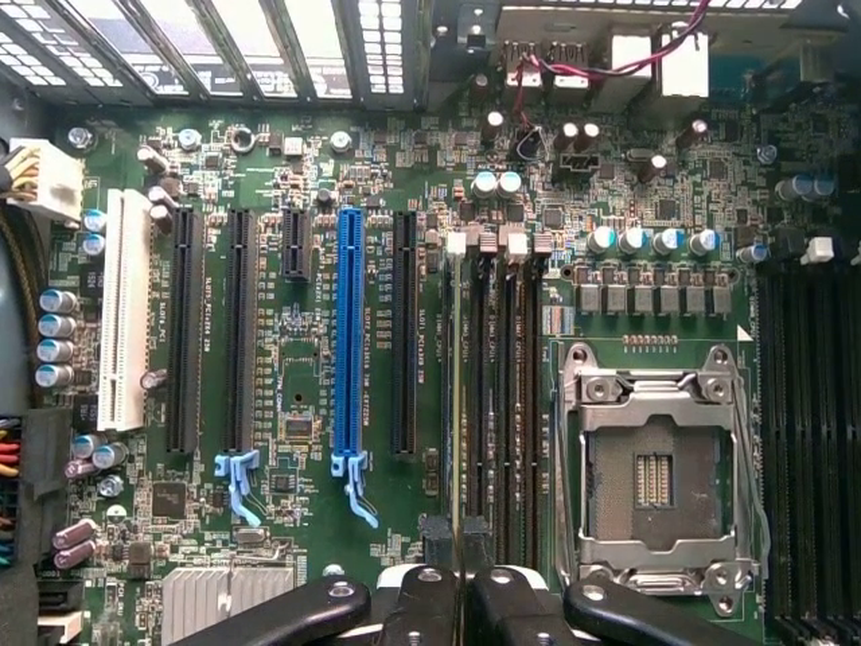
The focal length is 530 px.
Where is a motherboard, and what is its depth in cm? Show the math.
Pixel: (357, 342)
Edge pixels: (38, 372), (762, 368)
Span in the image = √((762 − 38)² + (372 − 368)²) = 724 px
Physical span ≈ 27.3 cm
Distance from the camera = focal length × physical span ÷ span in the image = 530 × 27.3 ÷ 724 = 20.0 cm
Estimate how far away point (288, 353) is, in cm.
20.1
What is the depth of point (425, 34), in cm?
16.2
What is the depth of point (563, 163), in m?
0.203
